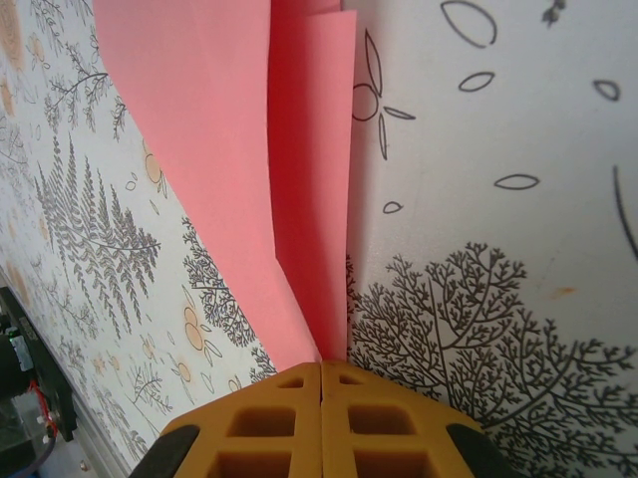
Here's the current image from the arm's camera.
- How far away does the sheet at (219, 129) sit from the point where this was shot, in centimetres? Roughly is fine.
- 10 centimetres
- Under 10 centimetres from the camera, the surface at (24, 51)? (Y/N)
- N
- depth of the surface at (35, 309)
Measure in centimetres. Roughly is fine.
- 35 centimetres
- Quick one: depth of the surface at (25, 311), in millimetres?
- 394 millimetres
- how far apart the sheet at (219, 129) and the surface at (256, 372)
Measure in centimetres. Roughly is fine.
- 7 centimetres
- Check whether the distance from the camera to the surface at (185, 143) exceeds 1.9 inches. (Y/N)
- Y
